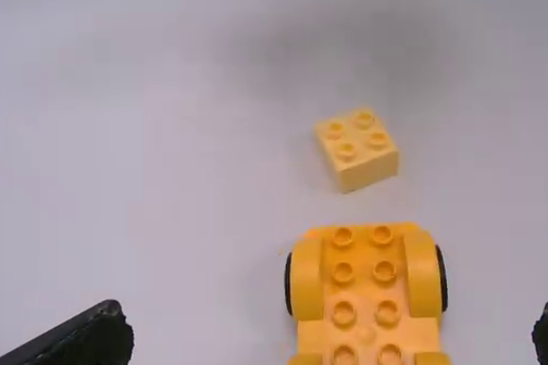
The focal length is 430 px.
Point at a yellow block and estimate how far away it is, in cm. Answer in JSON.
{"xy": [360, 151], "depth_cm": 20.9}
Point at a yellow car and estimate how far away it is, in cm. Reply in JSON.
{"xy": [365, 287], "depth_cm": 16.3}
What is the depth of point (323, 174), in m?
0.228
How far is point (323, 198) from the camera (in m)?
0.218
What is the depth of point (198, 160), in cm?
24.6
